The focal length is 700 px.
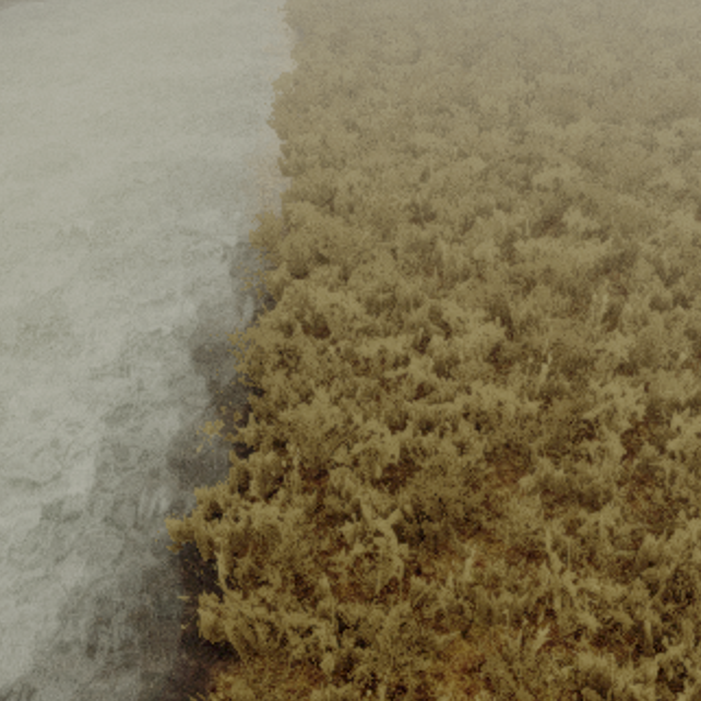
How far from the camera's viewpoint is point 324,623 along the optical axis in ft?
15.6

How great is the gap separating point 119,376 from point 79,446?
3.22 ft

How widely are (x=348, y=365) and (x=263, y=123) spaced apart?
24.9ft

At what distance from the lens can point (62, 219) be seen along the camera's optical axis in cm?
1064

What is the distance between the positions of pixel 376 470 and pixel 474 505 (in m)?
0.79

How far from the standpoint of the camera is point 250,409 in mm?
6873

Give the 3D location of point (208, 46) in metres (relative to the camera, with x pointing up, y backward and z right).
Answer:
(8.10, -17.55, -3.79)

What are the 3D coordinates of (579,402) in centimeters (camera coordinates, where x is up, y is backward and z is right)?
(-40, -609, 191)

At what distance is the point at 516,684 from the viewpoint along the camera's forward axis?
15.5 feet

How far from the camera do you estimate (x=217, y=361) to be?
24.6 ft

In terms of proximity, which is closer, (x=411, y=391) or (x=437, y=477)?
(x=437, y=477)

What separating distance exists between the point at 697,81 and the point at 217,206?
9365mm

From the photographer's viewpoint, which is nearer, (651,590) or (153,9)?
(651,590)

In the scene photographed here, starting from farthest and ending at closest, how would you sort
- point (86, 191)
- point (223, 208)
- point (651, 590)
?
1. point (86, 191)
2. point (223, 208)
3. point (651, 590)

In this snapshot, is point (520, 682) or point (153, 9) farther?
point (153, 9)

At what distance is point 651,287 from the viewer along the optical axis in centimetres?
768

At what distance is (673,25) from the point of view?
14.9 meters

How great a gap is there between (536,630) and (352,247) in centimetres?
455

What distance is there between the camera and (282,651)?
490cm

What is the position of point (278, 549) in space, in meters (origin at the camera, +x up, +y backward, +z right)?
(-1.46, -5.46, -0.56)

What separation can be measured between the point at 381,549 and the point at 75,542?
8.85ft

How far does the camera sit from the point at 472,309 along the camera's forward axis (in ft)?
26.2

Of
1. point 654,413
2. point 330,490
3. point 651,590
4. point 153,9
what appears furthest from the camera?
point 153,9
